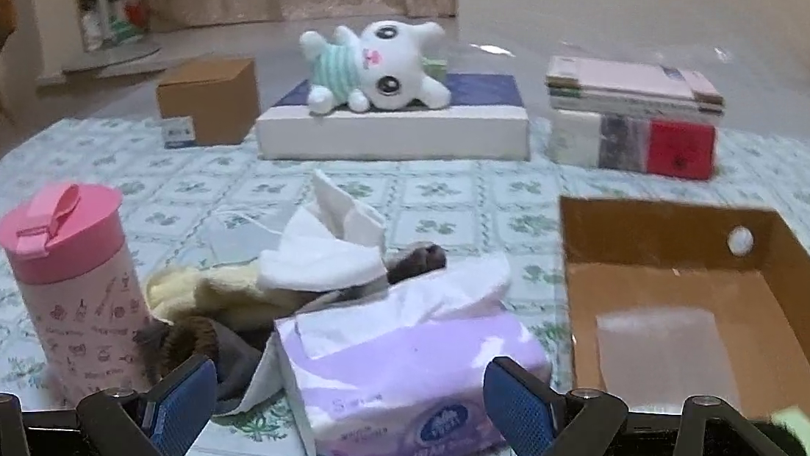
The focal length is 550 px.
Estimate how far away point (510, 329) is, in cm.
29.7
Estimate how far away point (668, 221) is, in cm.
41.9
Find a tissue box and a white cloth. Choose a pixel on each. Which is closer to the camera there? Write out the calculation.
Tissue box: at (389, 407), depth ≈ 25.8 cm
White cloth: at (471, 287), depth ≈ 30.9 cm
Depths: 25.8 < 30.9
Answer: tissue box
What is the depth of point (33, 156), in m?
0.83
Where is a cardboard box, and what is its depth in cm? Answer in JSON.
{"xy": [214, 91], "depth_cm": 78.0}
